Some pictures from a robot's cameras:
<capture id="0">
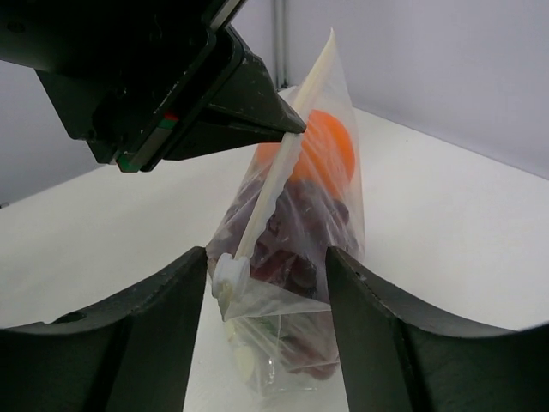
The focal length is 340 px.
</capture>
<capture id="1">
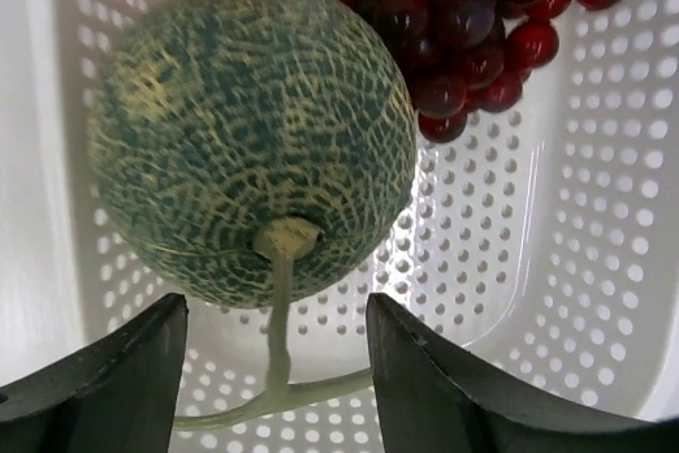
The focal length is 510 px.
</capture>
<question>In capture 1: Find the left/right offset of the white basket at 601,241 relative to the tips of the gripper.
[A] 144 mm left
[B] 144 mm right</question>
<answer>B</answer>
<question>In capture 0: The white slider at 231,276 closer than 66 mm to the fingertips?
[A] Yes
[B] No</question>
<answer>A</answer>
